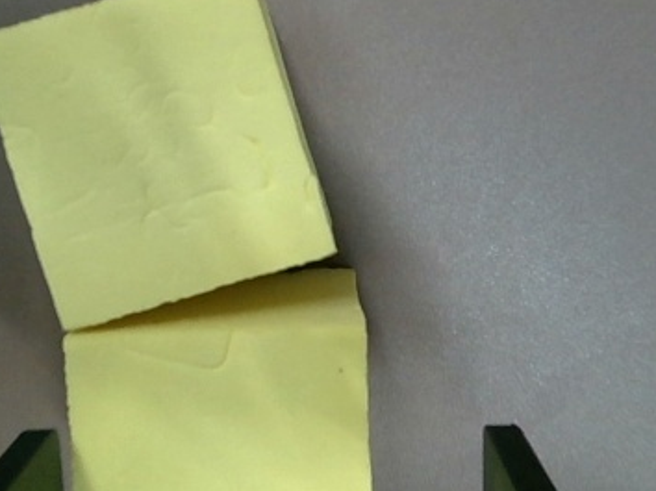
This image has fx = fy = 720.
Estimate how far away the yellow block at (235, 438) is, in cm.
14.5
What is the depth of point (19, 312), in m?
0.203
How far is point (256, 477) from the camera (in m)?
0.144
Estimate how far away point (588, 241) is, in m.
0.205
